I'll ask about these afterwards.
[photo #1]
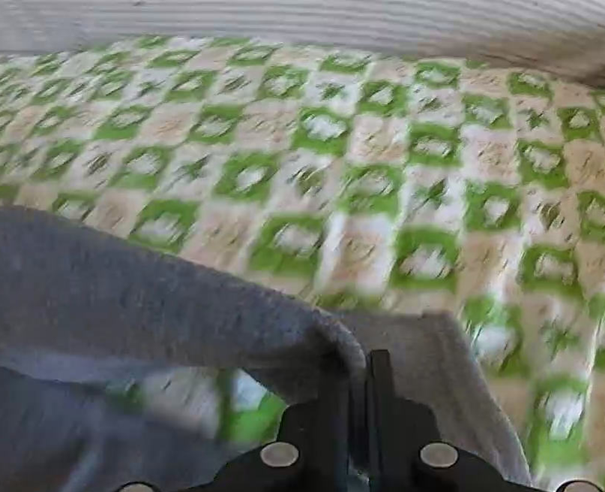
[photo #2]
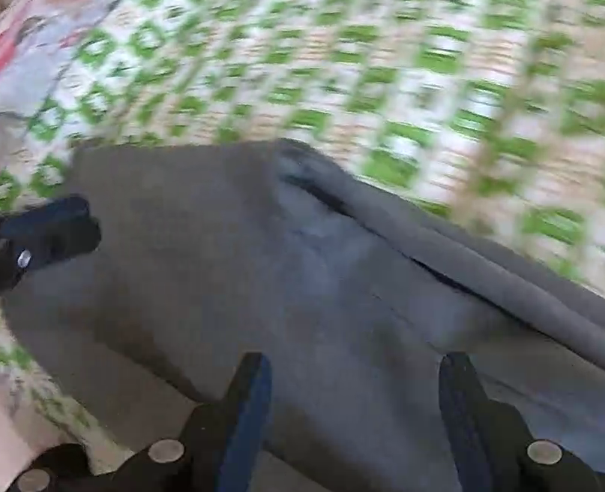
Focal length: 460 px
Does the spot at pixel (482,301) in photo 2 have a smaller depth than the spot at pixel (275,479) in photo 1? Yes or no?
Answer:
No.
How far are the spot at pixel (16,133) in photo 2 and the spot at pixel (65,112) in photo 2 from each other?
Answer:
2.4 inches.
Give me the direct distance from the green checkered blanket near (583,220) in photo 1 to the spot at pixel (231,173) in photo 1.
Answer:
9.1 inches.
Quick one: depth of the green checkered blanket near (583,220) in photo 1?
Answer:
10.0 inches.
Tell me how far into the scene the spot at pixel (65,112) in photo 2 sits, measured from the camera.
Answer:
17.5 inches.
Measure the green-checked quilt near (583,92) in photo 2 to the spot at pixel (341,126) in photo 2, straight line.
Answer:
6.4 inches.
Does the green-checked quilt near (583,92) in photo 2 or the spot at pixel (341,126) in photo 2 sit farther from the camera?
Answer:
The spot at pixel (341,126) in photo 2.
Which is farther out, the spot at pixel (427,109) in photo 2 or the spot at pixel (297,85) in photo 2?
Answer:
The spot at pixel (297,85) in photo 2.
